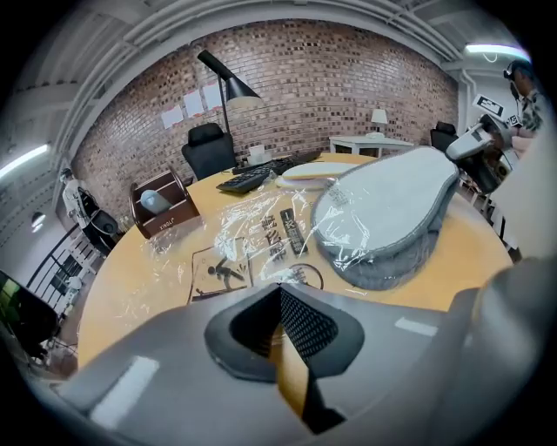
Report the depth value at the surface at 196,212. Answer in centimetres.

The surface at 196,212 sits about 21.8 centimetres away.

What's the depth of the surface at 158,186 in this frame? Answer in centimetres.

It's 21.8 centimetres away.

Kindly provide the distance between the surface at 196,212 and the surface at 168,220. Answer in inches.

I'd say 2.0 inches.

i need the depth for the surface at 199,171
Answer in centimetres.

Roughly 110.7 centimetres from the viewpoint.

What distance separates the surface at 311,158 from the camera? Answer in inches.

Its depth is about 18.6 inches.

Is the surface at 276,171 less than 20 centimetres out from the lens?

No

